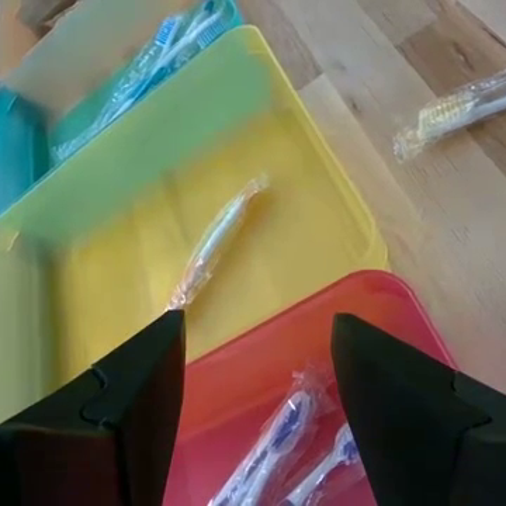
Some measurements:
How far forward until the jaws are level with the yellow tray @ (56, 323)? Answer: 8.9in
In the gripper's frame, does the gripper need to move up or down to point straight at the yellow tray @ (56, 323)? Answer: down
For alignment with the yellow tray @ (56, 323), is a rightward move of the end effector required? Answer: no
